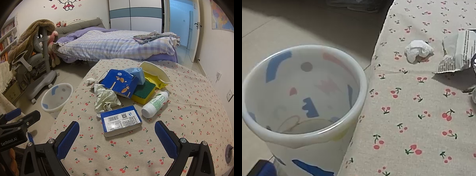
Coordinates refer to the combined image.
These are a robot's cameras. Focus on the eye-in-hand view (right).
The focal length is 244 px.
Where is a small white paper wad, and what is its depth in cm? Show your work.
Location: (419, 50)
Opposite edges: (405, 55), (430, 45)
Apparent size = √((430 - 405)² + (55 - 45)²) = 27 px
Physical size ≈ 4.0 cm
Depth = focal length × physical size / apparent size = 244 × 4.0 / 27 = 36.1 cm
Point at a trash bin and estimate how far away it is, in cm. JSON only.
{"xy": [304, 103], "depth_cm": 47.1}
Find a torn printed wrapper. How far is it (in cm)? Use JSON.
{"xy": [461, 47], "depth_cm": 32.2}
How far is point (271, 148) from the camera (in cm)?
32.0
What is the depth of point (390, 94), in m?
0.316
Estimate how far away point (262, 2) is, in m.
1.197
